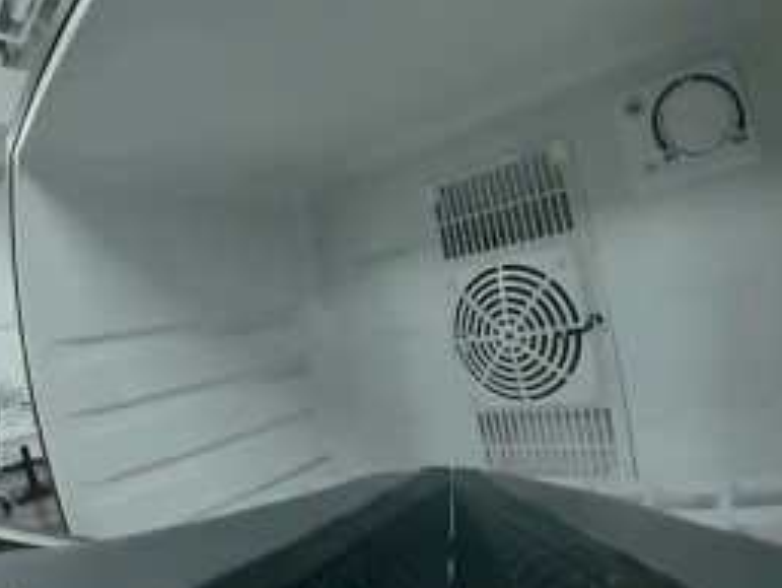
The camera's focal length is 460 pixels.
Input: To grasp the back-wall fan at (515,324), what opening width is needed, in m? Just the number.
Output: 0.083
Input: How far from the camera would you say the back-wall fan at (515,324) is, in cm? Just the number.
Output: 25.9
